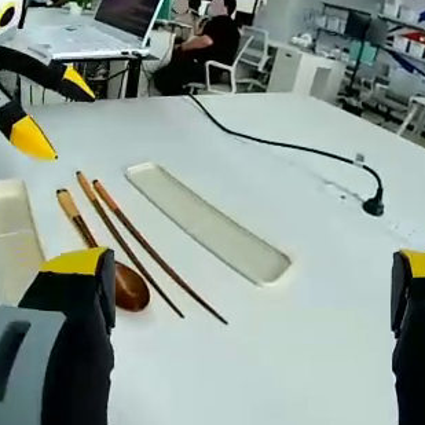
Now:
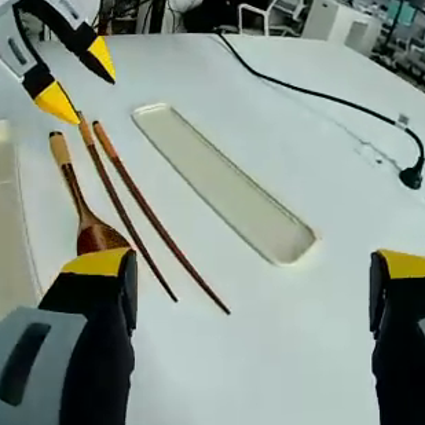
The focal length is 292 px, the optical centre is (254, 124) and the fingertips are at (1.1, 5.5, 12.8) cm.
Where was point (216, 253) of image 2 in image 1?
[209, 278]
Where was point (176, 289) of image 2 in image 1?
[181, 308]
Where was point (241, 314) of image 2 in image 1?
[235, 325]
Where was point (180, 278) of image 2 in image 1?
[183, 299]
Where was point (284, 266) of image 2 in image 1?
[266, 285]
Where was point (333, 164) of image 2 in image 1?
[300, 203]
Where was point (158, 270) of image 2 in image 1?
[164, 293]
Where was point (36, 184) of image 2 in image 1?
[52, 234]
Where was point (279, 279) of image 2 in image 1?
[263, 297]
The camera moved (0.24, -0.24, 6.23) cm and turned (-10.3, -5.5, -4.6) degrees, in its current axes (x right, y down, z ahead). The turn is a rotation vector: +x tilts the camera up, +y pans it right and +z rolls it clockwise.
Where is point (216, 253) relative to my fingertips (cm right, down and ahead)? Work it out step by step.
In image 1: (209, 278)
Lens distortion: too large to triangulate
Estimated depth ≈ 20.7 cm
Right of the camera ≈ -2.9 cm
Down from the camera ≈ 9.9 cm
From the fingertips = (right, down, depth) - fingertips = (-2.9, 9.9, 20.7) - (1.1, 5.5, 12.8) = (-4.0, 4.4, 7.9) cm
Between the fingers? no
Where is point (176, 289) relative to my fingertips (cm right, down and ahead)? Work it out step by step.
In image 1: (181, 308)
Lens distortion: too large to triangulate
Estimated depth ≈ 17.1 cm
Right of the camera ≈ -5.3 cm
Down from the camera ≈ 11.3 cm
From the fingertips = (right, down, depth) - fingertips = (-5.3, 11.3, 17.1) - (1.1, 5.5, 12.8) = (-6.4, 5.8, 4.3) cm
Between the fingers? no
